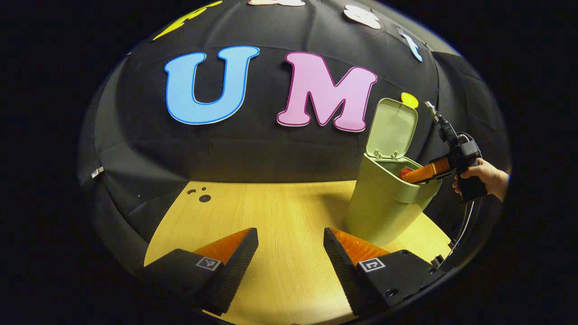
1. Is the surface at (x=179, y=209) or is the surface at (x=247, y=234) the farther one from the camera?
The surface at (x=179, y=209) is more distant.
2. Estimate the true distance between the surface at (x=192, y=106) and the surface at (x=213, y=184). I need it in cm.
Looks like 43.4 centimeters.
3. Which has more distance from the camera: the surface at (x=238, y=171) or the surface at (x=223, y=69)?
My answer is the surface at (x=238, y=171).
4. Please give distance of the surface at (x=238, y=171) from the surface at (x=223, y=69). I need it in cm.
The distance is about 45.3 centimeters.
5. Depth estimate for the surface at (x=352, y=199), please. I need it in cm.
Estimated at 42.7 centimeters.
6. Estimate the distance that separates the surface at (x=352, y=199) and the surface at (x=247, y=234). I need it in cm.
Looks like 39.2 centimeters.
